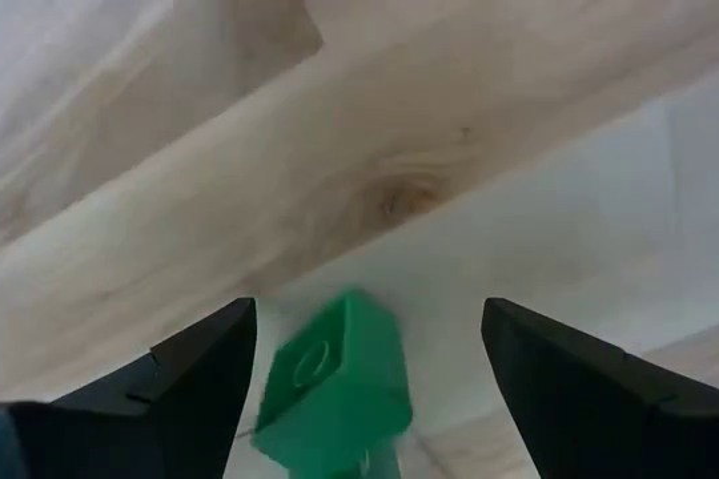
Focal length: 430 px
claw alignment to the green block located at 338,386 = 7 mm to the left; 3 mm down
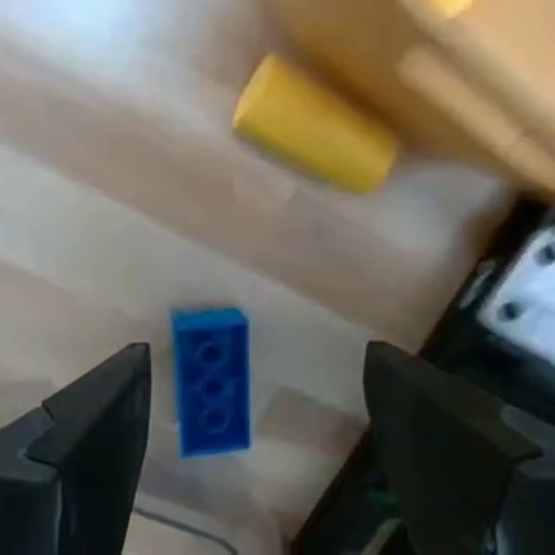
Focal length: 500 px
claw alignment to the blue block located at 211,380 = 9 mm to the left; 66 mm down
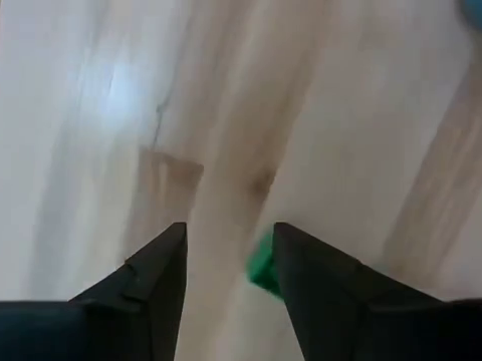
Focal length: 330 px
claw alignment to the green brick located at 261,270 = 30 mm to the right; 67 mm down
